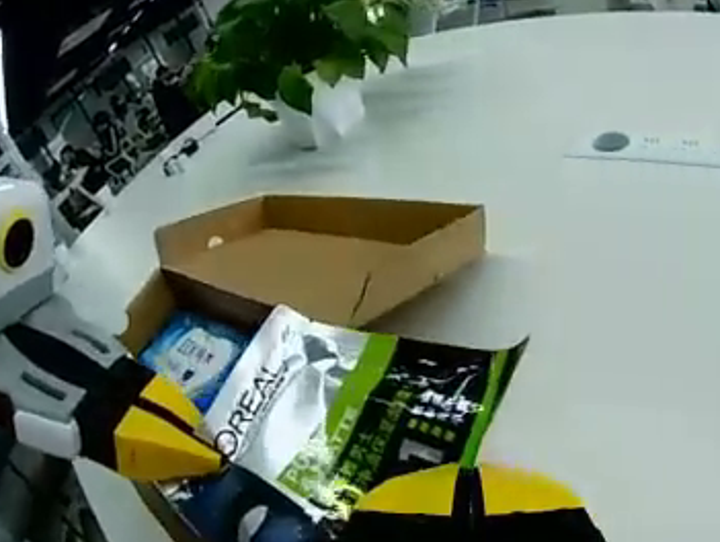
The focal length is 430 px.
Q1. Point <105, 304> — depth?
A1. Point <105, 304> sits about 725 millimetres away.

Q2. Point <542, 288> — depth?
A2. Point <542, 288> sits about 299 millimetres away.

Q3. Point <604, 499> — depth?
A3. Point <604, 499> sits about 179 millimetres away.

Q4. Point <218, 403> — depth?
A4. Point <218, 403> sits about 190 millimetres away.

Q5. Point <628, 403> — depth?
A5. Point <628, 403> sits about 208 millimetres away.

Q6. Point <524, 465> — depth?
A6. Point <524, 465> sits about 217 millimetres away.

